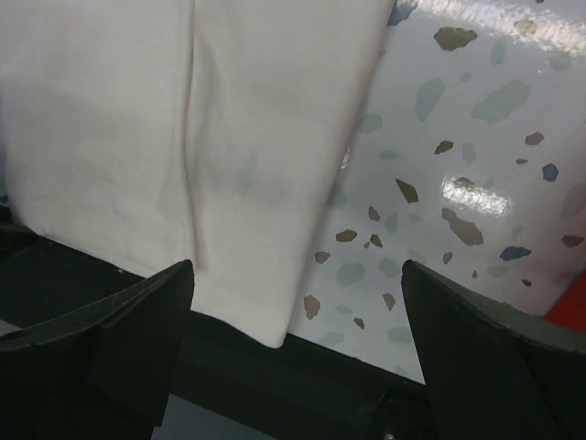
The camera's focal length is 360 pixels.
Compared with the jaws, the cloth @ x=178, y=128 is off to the left.
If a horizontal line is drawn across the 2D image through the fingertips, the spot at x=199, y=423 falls below it.
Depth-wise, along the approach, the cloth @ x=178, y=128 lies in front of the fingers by 11.3 cm.
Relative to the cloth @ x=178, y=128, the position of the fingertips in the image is lower.
